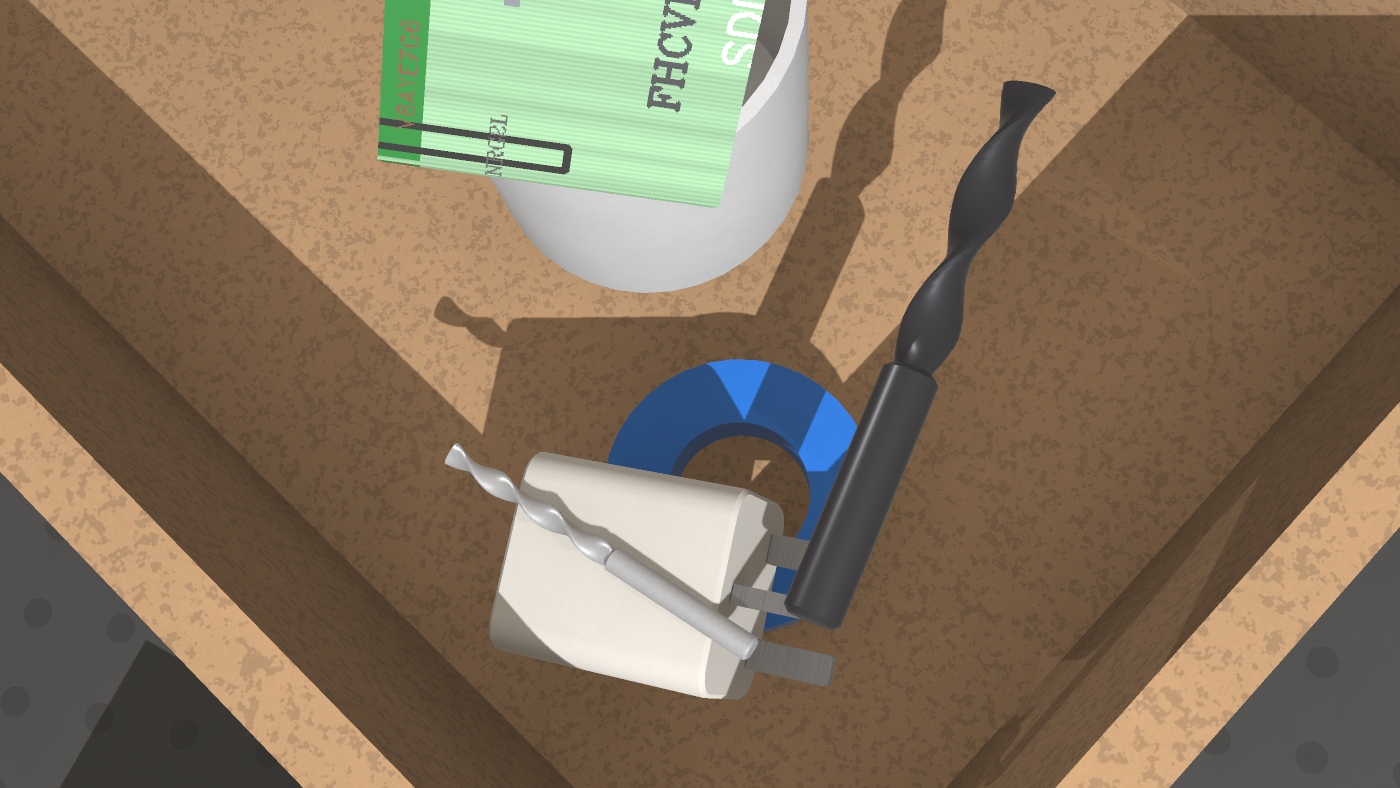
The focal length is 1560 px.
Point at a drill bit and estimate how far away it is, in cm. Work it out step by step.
Position in the image: (614, 560)
Opposite edges: (449, 452), (753, 650)
Apparent span = √((753 - 449)² + (650 - 452)²) = 363 px
Physical span ≈ 7.5 cm
Depth = focal length × physical span / apparent span = 1560 × 7.5 / 363 = 32.2 cm
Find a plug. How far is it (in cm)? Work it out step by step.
Position in the image: (671, 541)
Opposite edges: (653, 685), (699, 480)
Apparent span = √((699 - 653)² + (685 - 480)²) = 210 px
Physical span ≈ 4.1 cm
Depth = focal length × physical span / apparent span = 1560 × 4.1 / 210 = 30.5 cm
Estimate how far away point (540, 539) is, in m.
0.31
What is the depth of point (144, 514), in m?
0.26
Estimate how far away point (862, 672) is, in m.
0.36
